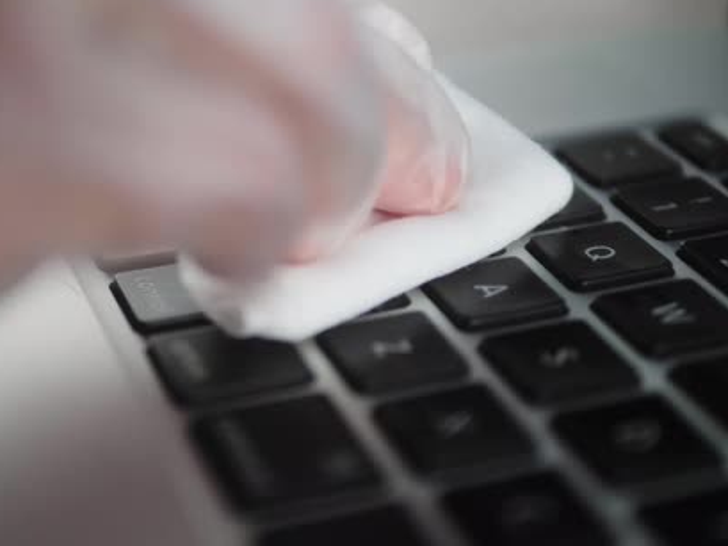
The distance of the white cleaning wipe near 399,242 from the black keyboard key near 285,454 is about 5 centimetres.
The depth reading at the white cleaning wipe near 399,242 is 27 centimetres.
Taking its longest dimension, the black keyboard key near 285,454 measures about 2 centimetres.
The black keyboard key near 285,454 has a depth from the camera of 24 centimetres.
